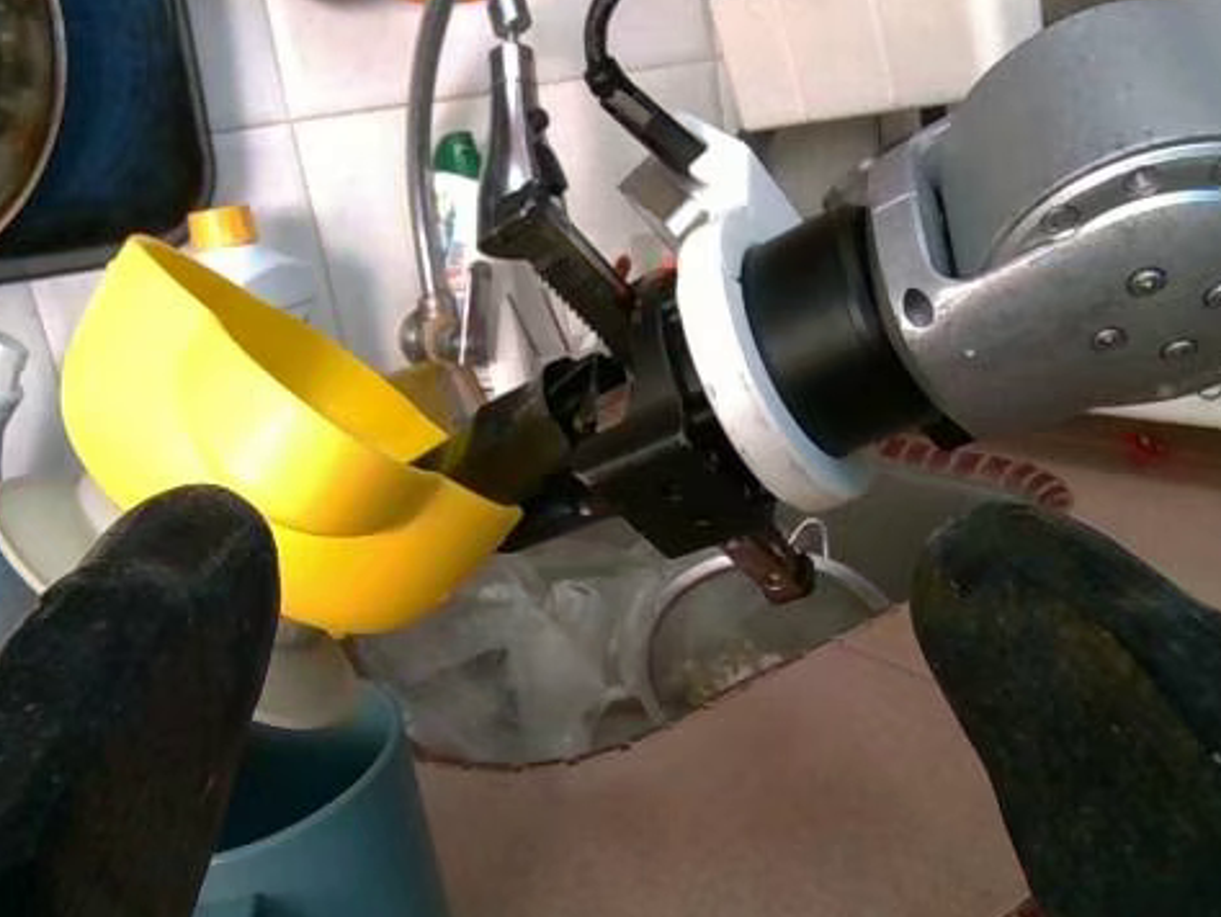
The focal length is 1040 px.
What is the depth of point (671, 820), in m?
0.368
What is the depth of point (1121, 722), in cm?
7.2
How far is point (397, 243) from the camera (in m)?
0.778
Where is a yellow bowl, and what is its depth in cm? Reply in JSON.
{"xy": [189, 382], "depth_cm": 20.6}
